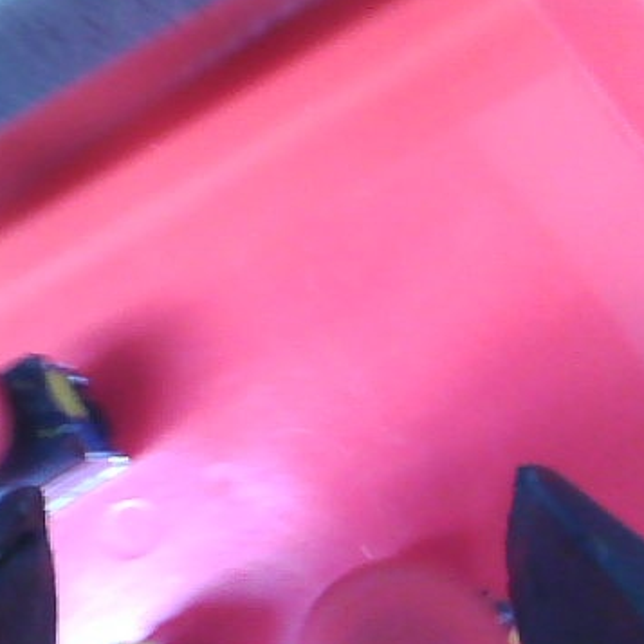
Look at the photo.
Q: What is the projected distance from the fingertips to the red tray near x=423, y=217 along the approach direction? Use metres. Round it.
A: 0.14 metres
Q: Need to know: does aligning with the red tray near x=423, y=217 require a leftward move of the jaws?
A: No
